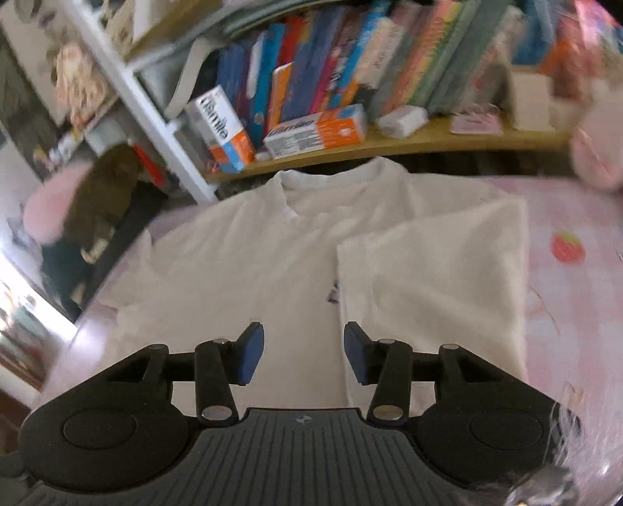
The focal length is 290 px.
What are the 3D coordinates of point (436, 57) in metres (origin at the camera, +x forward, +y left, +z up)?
(0.268, -0.167, 0.249)

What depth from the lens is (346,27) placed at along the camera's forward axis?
27.5 cm

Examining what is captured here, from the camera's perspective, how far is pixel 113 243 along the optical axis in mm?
563

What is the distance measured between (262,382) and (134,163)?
542 millimetres

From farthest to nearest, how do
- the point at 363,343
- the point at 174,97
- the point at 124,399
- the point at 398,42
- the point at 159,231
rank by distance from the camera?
the point at 159,231
the point at 174,97
the point at 398,42
the point at 363,343
the point at 124,399

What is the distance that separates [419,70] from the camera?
0.957 ft

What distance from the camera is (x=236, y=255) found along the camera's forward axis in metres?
0.369

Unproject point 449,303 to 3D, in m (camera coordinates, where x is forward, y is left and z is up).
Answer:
(0.202, -0.115, -0.034)

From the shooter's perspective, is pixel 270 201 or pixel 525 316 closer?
pixel 525 316

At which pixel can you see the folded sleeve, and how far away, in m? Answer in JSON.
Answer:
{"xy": [432, 273], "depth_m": 0.226}

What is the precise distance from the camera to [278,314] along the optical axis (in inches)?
10.74

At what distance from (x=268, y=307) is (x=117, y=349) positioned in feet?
0.823

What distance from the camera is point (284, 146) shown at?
1.336 ft

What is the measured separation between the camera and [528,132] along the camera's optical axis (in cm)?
23.7

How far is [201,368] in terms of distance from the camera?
7.6 centimetres

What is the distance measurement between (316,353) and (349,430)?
181 millimetres

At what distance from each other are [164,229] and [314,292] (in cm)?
42.1

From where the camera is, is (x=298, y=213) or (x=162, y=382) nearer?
(x=162, y=382)
